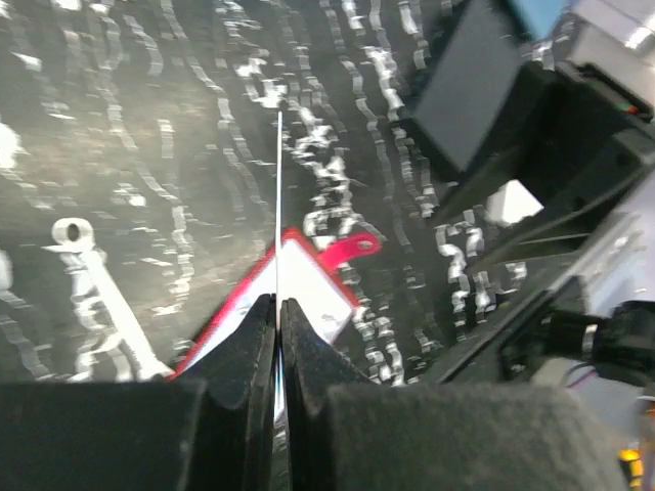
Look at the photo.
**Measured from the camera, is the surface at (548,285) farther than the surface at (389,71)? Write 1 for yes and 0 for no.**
1

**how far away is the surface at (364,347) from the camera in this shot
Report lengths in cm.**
43

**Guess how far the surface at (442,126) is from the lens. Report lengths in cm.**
44

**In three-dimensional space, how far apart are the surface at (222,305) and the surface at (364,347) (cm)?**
16

